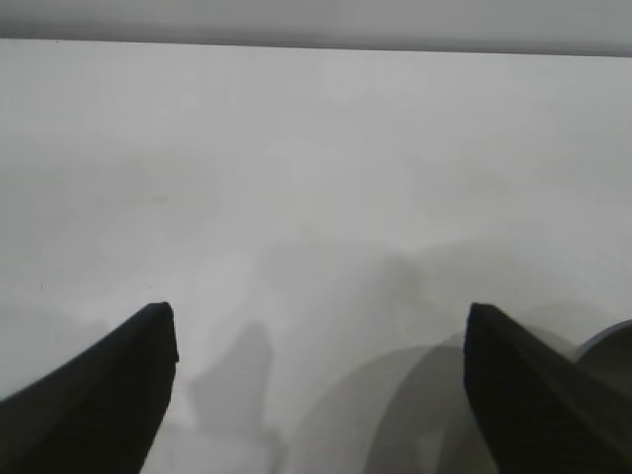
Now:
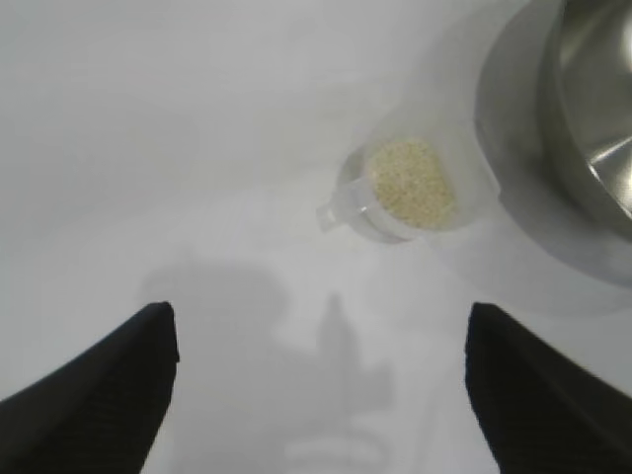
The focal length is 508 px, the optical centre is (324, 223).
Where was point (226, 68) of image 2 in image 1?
out of view
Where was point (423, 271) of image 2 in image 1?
out of view
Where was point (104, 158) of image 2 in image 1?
out of view
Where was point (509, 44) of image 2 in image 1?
[391, 440]
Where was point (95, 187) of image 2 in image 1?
out of view
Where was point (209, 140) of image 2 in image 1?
out of view
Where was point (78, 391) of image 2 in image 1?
on the gripper
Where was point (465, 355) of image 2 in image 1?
on the gripper
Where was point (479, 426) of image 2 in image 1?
on the gripper
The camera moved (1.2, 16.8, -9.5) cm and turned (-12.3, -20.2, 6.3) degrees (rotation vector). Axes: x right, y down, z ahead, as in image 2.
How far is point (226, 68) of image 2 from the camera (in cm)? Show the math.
Match in image 1: out of view, so can't triangulate
Depth ≈ 32.9 cm
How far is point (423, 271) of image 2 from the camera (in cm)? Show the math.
Match in image 1: out of view, so can't triangulate
Depth ≈ 31.6 cm
